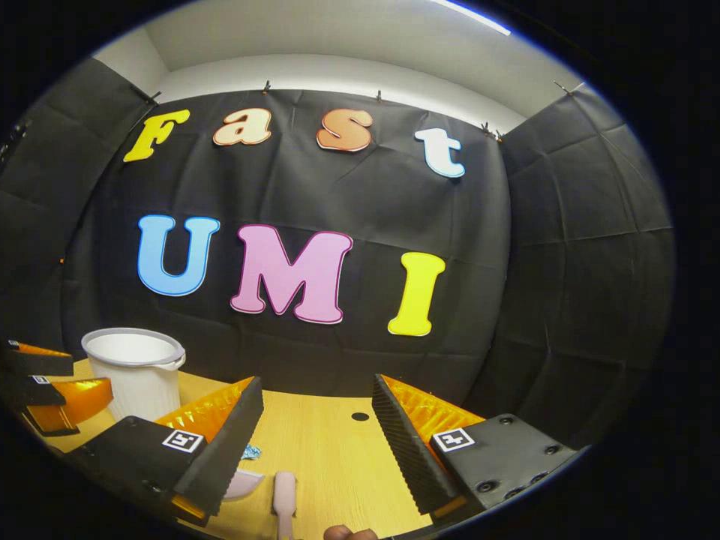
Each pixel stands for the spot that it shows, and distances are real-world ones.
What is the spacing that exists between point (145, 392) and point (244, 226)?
0.588 m

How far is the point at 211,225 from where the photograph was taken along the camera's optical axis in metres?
0.638

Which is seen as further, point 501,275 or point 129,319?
point 501,275

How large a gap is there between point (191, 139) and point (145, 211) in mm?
374

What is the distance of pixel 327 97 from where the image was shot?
2.616ft

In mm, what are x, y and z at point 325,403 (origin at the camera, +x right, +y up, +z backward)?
(-88, -468, -634)

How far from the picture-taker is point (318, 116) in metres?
0.770

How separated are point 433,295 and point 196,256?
0.783 metres

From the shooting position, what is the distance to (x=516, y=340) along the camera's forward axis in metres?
0.704

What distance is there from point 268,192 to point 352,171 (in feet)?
0.970

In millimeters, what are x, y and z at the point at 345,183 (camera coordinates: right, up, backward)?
(-39, 326, -750)

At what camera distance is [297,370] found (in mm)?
661

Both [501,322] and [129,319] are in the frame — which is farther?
[501,322]

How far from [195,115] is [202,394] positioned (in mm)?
1231

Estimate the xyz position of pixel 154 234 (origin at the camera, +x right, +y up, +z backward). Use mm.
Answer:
(-682, 147, -582)

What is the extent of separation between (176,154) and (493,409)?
5.304 ft

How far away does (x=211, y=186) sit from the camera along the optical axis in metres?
0.646

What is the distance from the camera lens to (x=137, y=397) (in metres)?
0.211

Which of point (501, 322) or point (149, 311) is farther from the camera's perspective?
point (501, 322)

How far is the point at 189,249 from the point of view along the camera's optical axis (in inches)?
24.19

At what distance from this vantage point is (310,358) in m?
0.673
